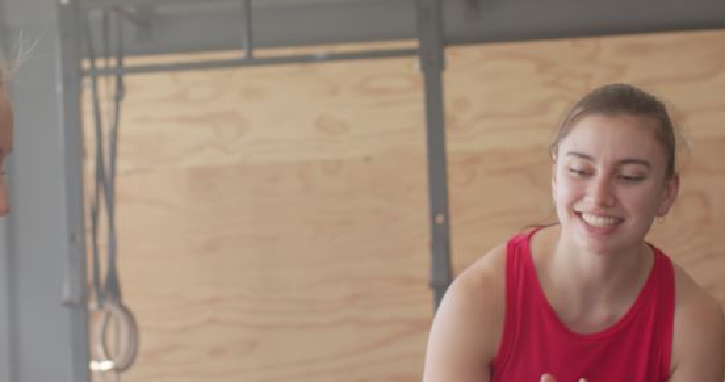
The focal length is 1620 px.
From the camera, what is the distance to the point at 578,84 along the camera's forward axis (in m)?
5.59

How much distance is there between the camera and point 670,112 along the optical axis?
2416 mm

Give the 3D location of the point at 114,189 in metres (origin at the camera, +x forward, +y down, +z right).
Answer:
(5.71, 0.00, -0.88)

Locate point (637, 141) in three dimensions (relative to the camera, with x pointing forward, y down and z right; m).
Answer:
(2.31, -0.07, 0.39)

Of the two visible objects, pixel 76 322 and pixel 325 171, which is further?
pixel 325 171

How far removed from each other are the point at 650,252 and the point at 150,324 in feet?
11.7

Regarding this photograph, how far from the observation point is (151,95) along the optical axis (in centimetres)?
574

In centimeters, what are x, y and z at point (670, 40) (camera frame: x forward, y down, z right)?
(556, -51, 104)

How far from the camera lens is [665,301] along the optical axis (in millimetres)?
2337

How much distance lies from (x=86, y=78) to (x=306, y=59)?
168cm

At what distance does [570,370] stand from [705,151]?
11.1ft

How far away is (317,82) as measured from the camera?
565 centimetres

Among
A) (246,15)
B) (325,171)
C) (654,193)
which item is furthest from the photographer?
(325,171)

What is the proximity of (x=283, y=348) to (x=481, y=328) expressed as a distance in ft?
11.4

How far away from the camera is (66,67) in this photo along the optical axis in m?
4.71

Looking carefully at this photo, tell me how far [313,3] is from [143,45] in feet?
2.10

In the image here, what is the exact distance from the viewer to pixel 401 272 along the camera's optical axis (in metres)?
5.67

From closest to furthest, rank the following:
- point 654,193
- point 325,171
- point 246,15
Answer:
point 654,193, point 246,15, point 325,171

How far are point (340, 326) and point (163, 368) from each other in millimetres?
648

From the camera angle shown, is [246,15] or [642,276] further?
[246,15]

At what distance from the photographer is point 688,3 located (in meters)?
5.61

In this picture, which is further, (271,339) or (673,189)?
(271,339)

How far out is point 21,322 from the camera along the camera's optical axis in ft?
19.4
